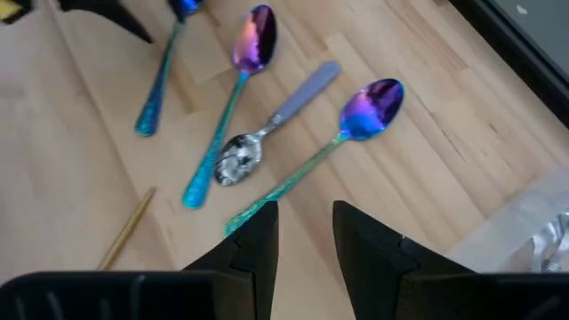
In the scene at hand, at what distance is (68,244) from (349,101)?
27.4 cm

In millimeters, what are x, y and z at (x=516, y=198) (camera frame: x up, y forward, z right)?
(-34, 259, 212)

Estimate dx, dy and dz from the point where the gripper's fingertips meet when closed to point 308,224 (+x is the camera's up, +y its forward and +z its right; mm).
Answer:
(-36, 140, 11)

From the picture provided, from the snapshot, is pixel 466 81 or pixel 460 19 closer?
pixel 466 81

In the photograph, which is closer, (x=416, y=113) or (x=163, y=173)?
(x=163, y=173)

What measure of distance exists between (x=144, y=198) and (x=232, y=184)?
3.02 inches

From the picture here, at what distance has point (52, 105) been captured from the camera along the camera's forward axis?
0.274m

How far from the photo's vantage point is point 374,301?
7.2 cm

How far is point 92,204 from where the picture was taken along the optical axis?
249 mm

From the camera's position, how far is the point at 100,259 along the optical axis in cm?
23.6

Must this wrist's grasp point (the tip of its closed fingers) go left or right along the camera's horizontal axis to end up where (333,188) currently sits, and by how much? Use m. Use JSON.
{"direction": "right", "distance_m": 0.035}

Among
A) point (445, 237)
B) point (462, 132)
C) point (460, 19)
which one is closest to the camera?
point (445, 237)

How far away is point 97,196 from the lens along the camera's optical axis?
9.88 inches

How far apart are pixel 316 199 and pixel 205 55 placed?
183 mm

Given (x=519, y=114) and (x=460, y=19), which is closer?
(x=519, y=114)

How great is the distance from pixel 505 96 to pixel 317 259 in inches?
9.97

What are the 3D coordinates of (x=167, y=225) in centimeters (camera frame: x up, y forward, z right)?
(-5.4, 24.6, -9.8)

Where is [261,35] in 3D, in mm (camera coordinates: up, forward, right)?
(121, 274, -20)

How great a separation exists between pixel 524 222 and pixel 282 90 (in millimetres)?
250

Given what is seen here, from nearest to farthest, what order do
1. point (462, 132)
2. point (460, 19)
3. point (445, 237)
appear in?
1. point (445, 237)
2. point (462, 132)
3. point (460, 19)

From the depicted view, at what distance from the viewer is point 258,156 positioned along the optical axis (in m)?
0.257

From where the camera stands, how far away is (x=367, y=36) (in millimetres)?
307

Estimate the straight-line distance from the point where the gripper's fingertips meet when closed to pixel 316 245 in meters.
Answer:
0.146

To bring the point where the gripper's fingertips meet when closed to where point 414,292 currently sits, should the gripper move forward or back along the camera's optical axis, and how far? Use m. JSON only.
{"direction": "back", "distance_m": 0.054}

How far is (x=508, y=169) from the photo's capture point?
26.9 centimetres

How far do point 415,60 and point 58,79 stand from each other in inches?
14.31

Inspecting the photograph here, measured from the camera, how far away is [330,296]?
23.3 cm
